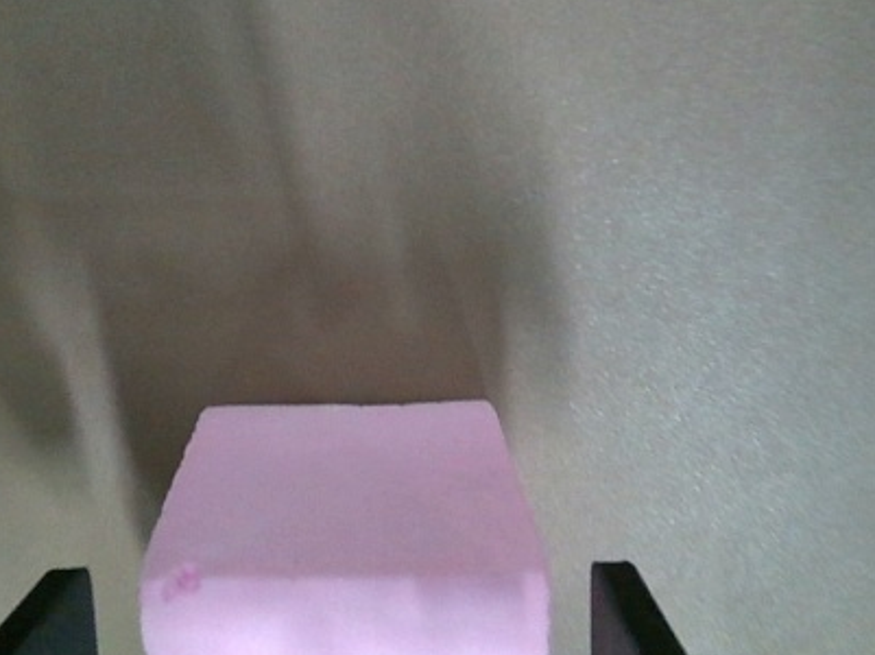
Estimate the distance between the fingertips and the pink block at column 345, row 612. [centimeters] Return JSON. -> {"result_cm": 3.8}
